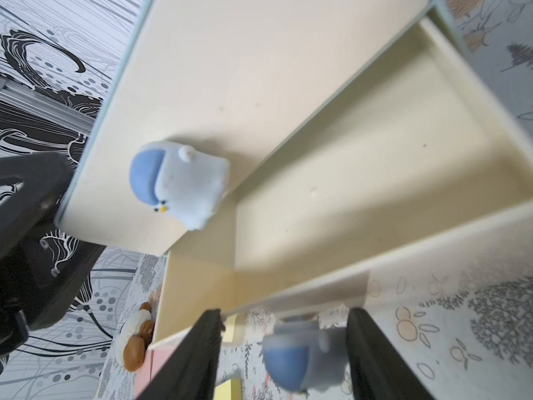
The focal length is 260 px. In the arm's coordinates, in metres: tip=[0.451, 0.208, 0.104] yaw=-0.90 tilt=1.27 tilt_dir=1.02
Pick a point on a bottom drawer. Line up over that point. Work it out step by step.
Bottom drawer: at (409, 188)
Where the gripper would land: (403, 345)
Error right in the image ≈ 0.047 m
Error up in the image ≈ 0.045 m
Image right, in the arm's axes = (cos(yaw), sin(yaw)) = (cos(-0.90), sin(-0.90)) = (0.622, -0.783)
Image up, in the arm's axes = (-sin(yaw), cos(yaw)) = (0.783, 0.622)
Move = error right × image right + error up × image up = 0.047 × (0.622, -0.783) + 0.045 × (0.783, 0.622) = (0.064, -0.009) m
Target = tip + move = (0.451, 0.208) + (0.064, -0.009) = (0.515, 0.199) m
Distance to move = √(0.064² + (-0.009)²) = 0.065 m
Already lined up (within 0.02 m)? 0.065 ≥ 0.02, so no
